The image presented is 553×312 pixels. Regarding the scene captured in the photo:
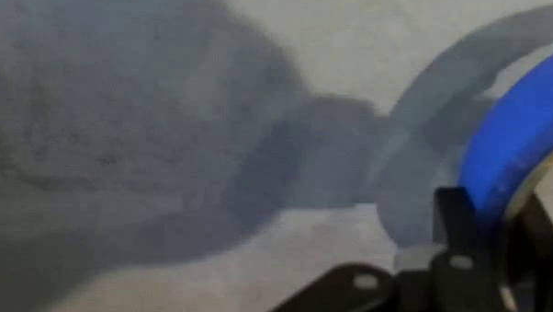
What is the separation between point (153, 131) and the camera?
182mm

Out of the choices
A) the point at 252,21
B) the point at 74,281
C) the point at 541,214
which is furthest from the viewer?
the point at 74,281

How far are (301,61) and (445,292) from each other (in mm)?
80

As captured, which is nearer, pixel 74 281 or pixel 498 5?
pixel 498 5

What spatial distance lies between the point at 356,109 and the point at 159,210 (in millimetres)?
63

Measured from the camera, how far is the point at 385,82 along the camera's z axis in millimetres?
179

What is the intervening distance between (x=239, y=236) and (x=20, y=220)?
0.06 meters

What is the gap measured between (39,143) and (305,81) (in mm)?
69

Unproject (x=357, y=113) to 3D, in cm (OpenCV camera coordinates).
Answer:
(2.3, -1.2, 18.5)

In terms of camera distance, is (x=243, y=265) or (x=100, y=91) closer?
(x=100, y=91)

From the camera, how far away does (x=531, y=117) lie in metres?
0.14

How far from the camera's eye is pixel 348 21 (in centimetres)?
16.9

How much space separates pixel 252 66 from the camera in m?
0.17

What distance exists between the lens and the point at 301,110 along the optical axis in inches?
7.19

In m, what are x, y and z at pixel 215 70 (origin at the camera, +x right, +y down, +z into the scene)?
(-0.015, -0.022, 0.173)

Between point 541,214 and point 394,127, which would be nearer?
point 541,214

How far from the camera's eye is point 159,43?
168 millimetres

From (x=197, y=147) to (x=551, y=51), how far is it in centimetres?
10.0

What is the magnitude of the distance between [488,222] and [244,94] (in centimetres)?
7.0

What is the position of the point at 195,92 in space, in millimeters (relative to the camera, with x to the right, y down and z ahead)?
(-20, -16, 177)

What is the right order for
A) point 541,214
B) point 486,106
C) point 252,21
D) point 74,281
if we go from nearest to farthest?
point 541,214 < point 252,21 < point 486,106 < point 74,281

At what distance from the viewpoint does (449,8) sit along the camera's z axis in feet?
0.55

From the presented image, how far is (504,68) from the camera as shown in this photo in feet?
0.59
